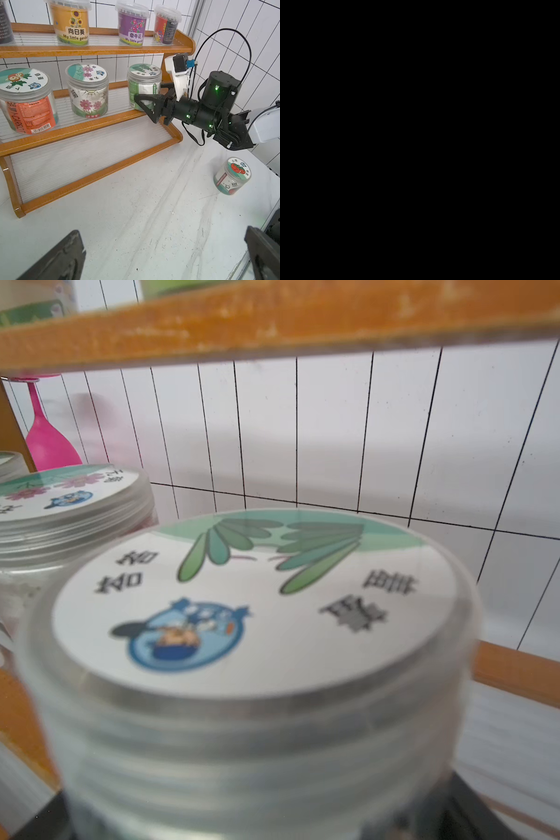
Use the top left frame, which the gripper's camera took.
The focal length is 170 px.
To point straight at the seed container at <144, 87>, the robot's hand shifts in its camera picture up.
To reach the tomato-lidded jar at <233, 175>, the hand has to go right.
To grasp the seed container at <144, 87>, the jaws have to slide left.
